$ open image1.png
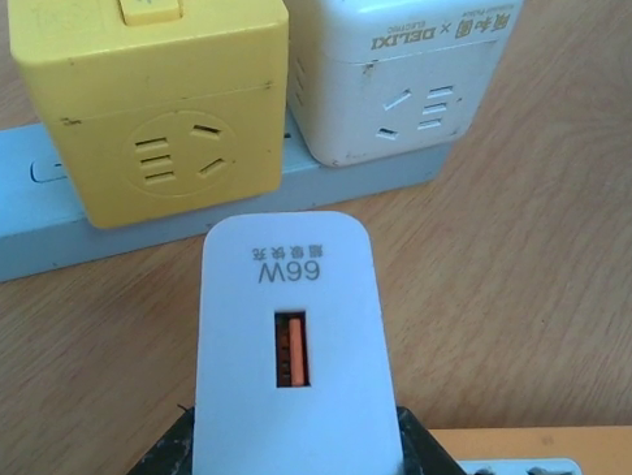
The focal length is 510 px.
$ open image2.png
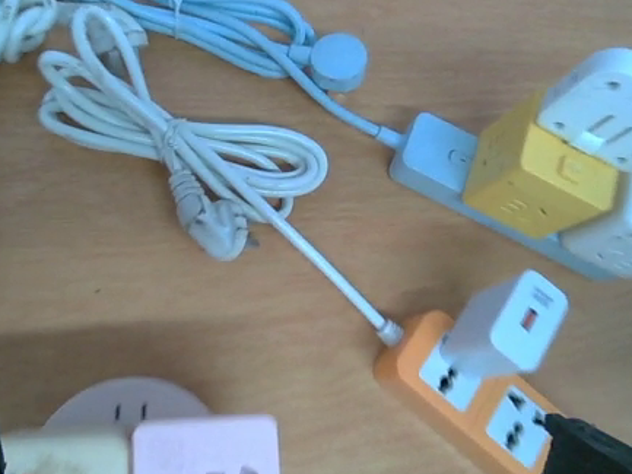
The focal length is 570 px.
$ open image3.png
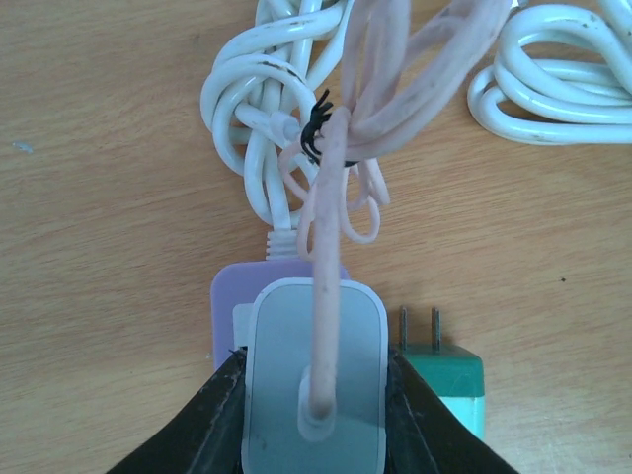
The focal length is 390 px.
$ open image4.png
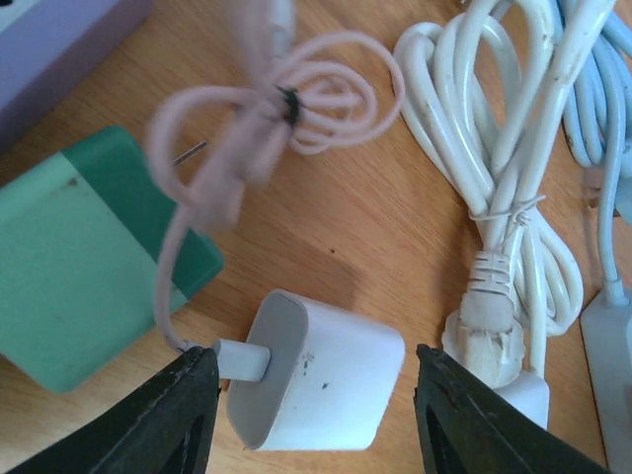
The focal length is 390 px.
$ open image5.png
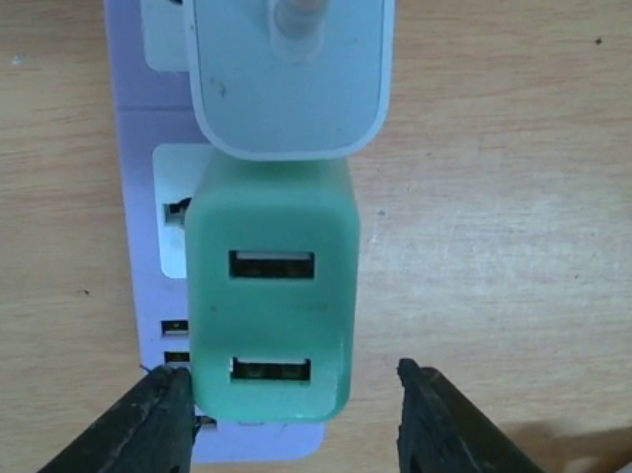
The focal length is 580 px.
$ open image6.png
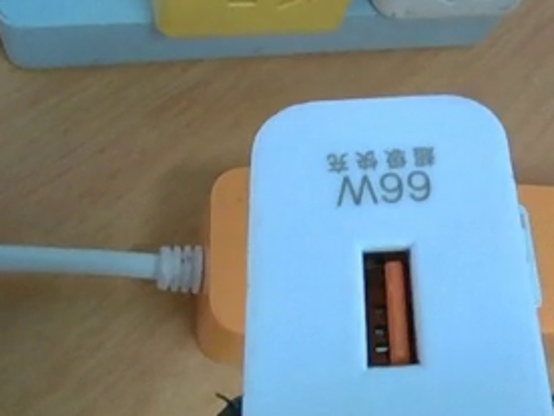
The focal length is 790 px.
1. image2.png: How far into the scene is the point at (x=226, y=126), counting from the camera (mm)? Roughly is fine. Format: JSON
{"answer_mm": 344}
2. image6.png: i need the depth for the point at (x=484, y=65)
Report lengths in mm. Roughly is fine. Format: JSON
{"answer_mm": 298}
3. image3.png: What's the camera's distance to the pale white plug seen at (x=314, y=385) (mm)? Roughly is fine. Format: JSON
{"answer_mm": 72}
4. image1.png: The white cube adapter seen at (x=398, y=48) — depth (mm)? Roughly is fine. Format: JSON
{"answer_mm": 132}
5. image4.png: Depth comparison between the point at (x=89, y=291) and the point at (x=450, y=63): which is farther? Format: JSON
{"answer": "point at (x=450, y=63)"}
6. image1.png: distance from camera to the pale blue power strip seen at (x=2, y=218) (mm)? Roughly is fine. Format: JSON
{"answer_mm": 147}
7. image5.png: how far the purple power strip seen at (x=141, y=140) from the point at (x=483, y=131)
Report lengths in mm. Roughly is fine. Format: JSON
{"answer_mm": 93}
